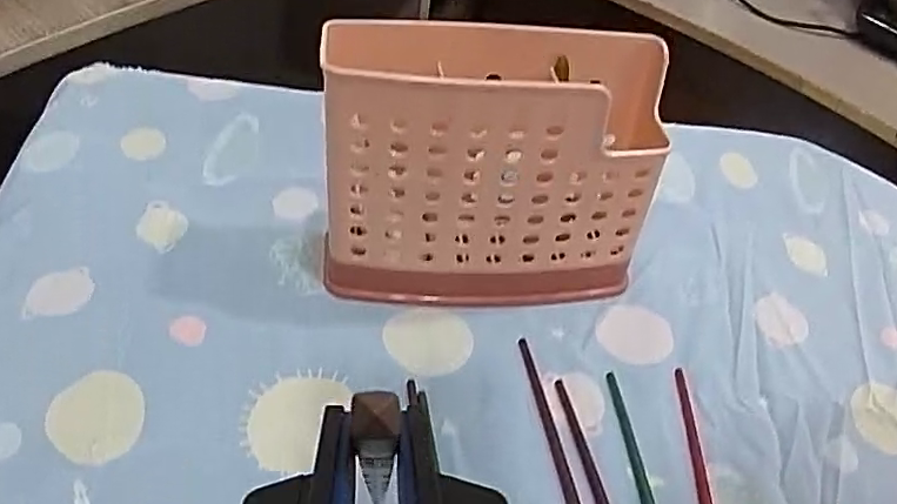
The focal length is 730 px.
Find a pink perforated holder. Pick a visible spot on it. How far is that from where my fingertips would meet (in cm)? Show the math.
Where the fingertips would meet: at (374, 426), depth ≈ 13.1 cm
Pink perforated holder: at (481, 177), depth ≈ 36.7 cm
Forward = object depth - fingertip depth = 36.7 - 13.1 = 23.6 cm
Right of the fingertips ≈ 5.4 cm
Down from the fingertips ≈ -6.5 cm
Straight-line distance = √(forward² + right² + down²) = √(23.6² + 5.4² + (-6.5)²) = 25.1 cm
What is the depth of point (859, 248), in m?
0.46
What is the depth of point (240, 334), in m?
0.39
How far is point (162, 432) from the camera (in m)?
0.34
